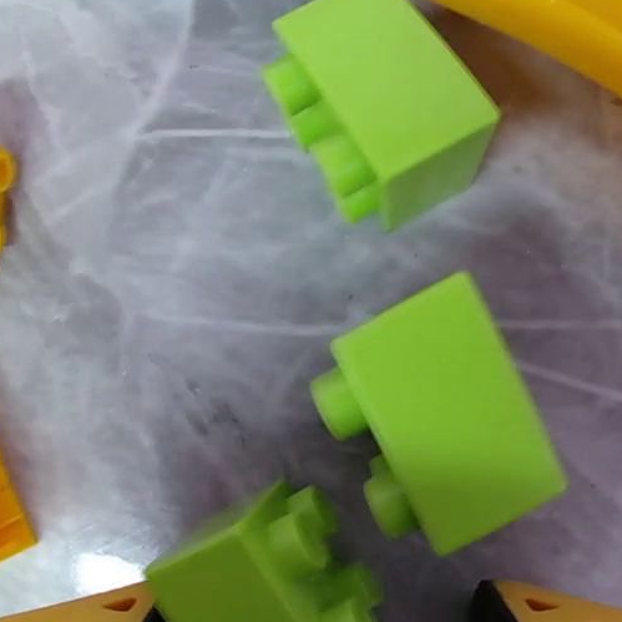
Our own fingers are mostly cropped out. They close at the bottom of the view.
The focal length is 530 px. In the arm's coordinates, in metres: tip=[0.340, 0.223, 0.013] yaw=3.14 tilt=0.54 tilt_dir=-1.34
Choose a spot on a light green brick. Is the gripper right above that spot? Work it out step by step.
Light green brick: pixel (268, 600)
Spot straight below the gripper: (336, 608)
Error right in the picture ≈ -0.006 m
Error up in the picture ≈ 0.014 m
Picture right, in the arm's axes = (cos(yaw), sin(yaw)) = (cos(3.14), sin(3.14)) = (-1.000, 0.002)
Picture up, in the arm's axes = (-sin(yaw), cos(yaw)) = (-0.002, -1.000)
Move = error right * picture right + error up * picture up = -0.006 * (-1.000, 0.002) + 0.014 * (-0.002, -1.000) = (0.006, -0.014) m
Target = tip + move = (0.340, 0.223) + (0.006, -0.014) = (0.346, 0.209) m
Distance to move = sqrt(0.006^2 + (-0.014)^2) = 0.015 m
Lined up (within 0.02 m)? 0.015 < 0.02, so yes
